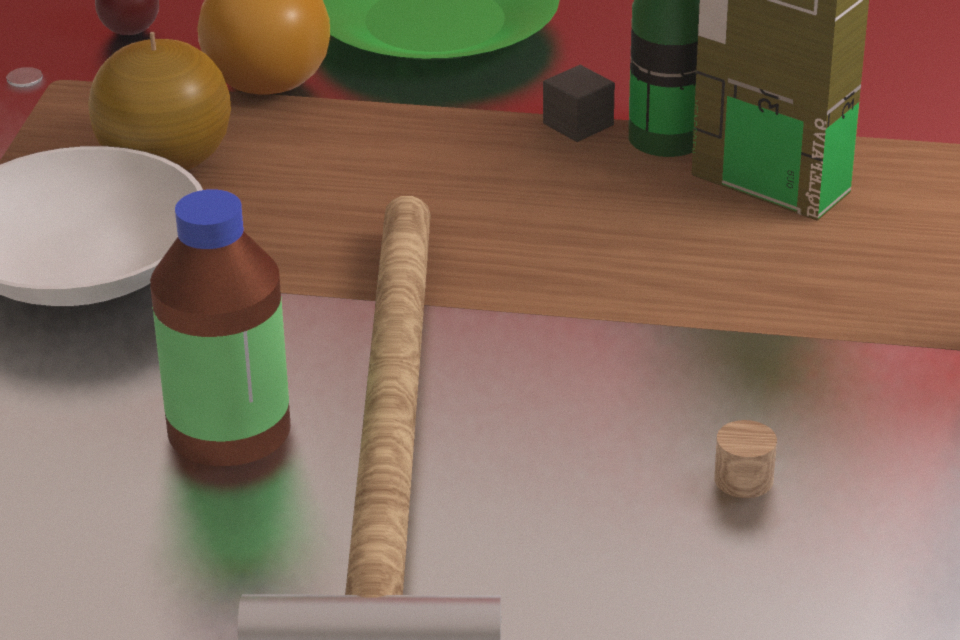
### What distance separates the coin from the camera, in centimetres?
139 centimeters

### In this picture, how far from the camera is the cube at (578,103), in centimetres?
130 centimeters

### Could you tell me the width of the cube at (578,103), in centimetres?
4 centimeters

### From this photo, how wide is the bottle at (220,336), in centimetres?
6 centimeters

### longest dimension the bottle at (220,336)
[centimetres]
13 centimeters

